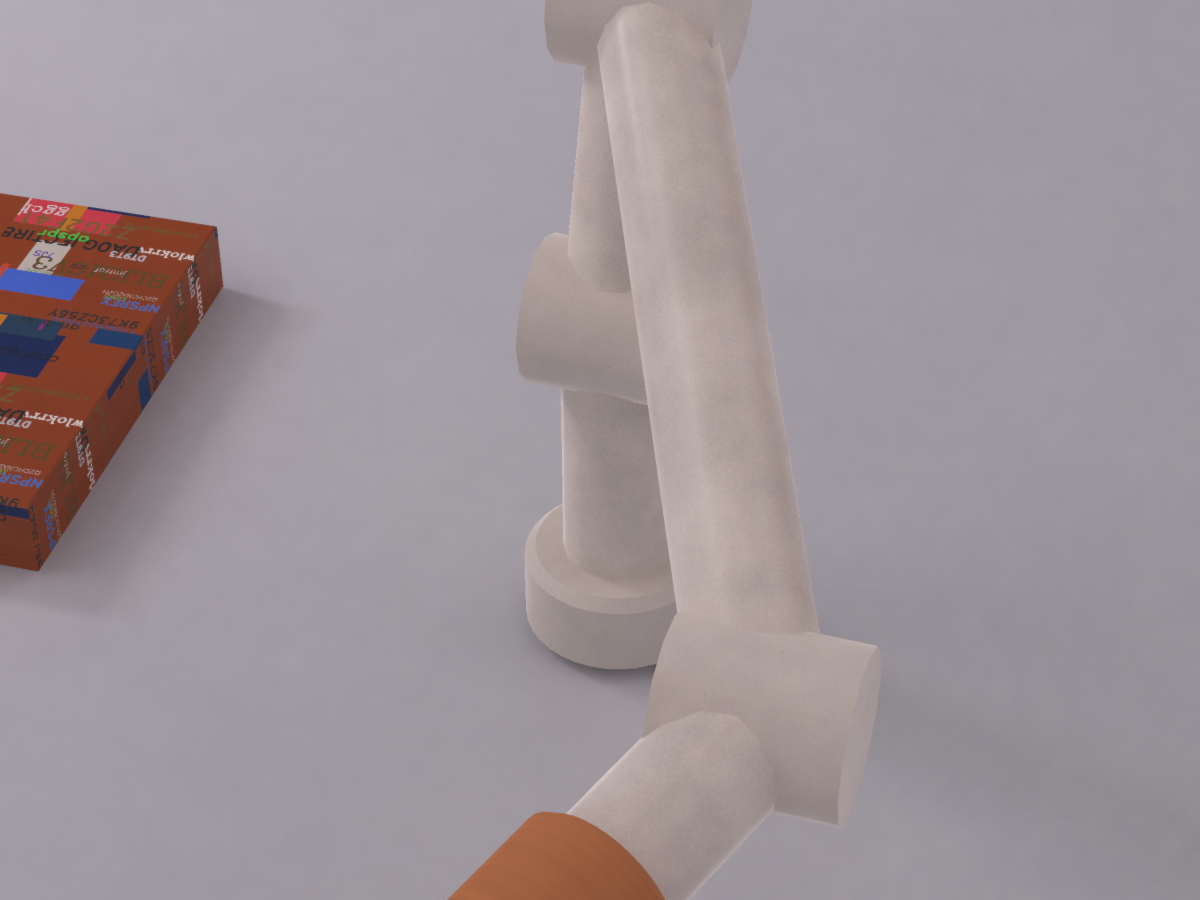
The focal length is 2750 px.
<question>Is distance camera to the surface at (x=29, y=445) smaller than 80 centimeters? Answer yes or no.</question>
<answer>No</answer>
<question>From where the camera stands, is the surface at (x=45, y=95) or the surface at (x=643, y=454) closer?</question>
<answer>The surface at (x=643, y=454)</answer>
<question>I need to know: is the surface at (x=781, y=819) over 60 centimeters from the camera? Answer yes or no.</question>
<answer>Yes</answer>
